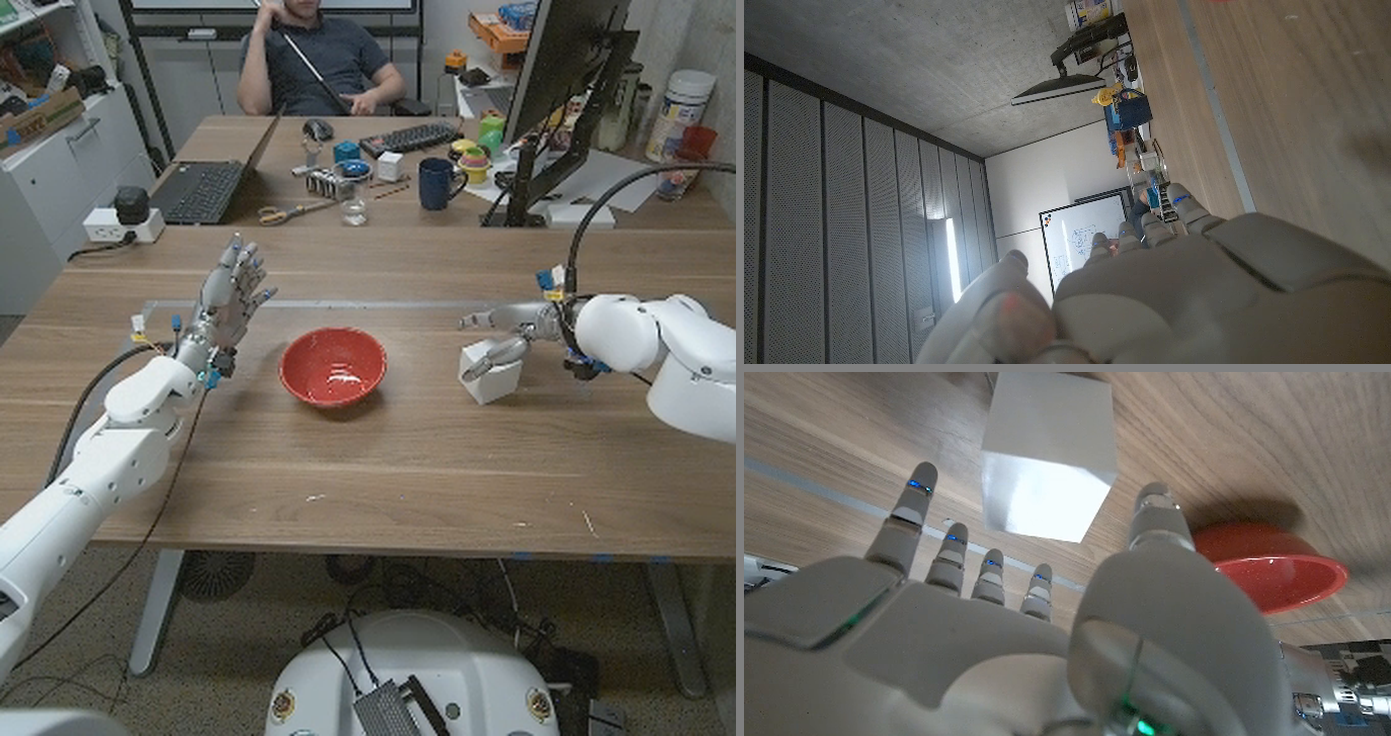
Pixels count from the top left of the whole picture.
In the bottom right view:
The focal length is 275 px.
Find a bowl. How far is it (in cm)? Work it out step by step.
Pixel: (1271, 575)
Opposite edges: (1205, 529), (1321, 599)
Span in pixels = sqrt((1321 - 1205)^2 + (599 - 529)^2) = 135 px
Actual span ≈ 13.2 cm
Depth = focal length * actual span / span in pixels = 275 * 13.2 / 135 = 26.9 cm
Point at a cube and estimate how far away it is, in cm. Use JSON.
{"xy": [1047, 451], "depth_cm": 12.8}
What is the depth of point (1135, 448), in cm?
20.2
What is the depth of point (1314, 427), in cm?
17.9
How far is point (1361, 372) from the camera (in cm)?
15.0
